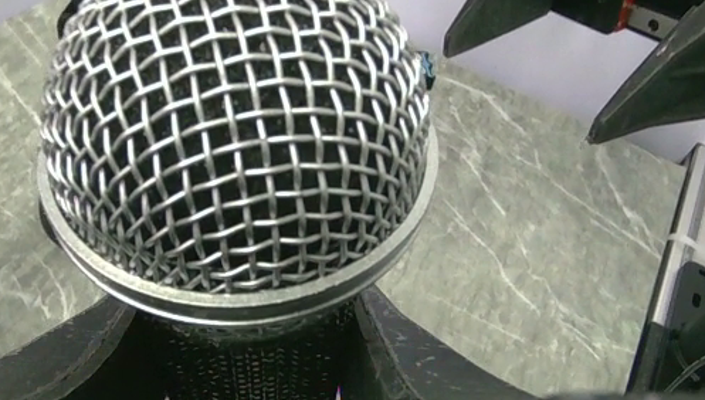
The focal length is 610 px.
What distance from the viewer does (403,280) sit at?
1.692 ft

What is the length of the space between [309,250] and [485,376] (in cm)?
3.1

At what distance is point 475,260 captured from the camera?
54.5 cm

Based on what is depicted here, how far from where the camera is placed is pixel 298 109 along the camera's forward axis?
0.224 feet

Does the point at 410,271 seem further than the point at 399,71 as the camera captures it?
Yes

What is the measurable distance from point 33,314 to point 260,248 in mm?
429

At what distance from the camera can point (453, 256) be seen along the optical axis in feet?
1.78

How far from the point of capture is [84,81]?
70 mm

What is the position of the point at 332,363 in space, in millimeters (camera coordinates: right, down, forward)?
(-4, 29, 108)

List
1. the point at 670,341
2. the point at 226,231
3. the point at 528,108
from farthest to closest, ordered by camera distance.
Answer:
1. the point at 528,108
2. the point at 670,341
3. the point at 226,231

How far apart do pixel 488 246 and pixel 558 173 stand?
138 mm

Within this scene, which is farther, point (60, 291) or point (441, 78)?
point (441, 78)

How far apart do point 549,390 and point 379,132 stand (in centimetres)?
44.9

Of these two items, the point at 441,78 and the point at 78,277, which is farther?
the point at 441,78

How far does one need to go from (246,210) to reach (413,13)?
2.441 ft

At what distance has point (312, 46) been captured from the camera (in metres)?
0.07

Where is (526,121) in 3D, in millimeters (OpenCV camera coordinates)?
(188, -86, 691)

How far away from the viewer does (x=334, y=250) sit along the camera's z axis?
0.07 metres

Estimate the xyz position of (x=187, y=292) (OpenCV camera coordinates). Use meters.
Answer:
(-0.020, 0.011, 0.073)

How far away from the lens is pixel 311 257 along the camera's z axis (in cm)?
7.4

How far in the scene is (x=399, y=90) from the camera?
79 millimetres

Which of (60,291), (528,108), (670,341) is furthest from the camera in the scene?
(528,108)

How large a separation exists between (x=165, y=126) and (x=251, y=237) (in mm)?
16
